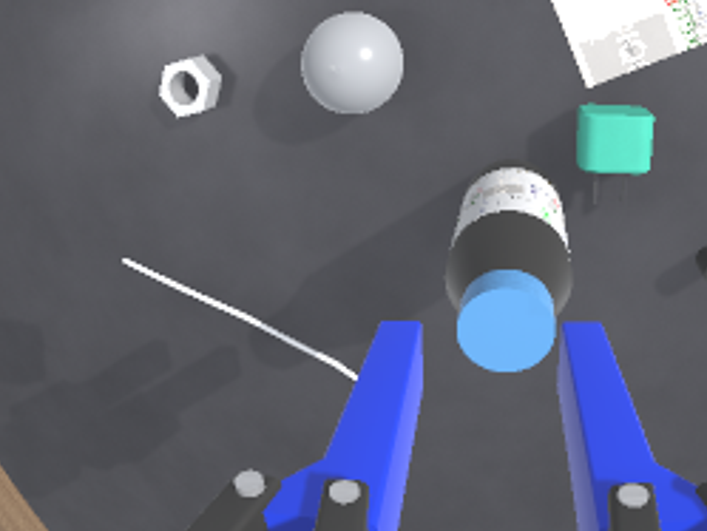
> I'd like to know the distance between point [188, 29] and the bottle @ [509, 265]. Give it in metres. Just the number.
0.198
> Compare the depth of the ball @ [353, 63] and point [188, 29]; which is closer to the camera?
ball @ [353, 63]
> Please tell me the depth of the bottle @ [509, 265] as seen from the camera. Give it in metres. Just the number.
0.191
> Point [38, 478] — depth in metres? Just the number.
0.493
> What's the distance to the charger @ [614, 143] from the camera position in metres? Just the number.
0.233
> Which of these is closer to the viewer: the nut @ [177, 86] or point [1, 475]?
nut @ [177, 86]
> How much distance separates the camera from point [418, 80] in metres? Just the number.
0.267
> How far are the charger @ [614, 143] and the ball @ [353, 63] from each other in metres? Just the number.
0.110
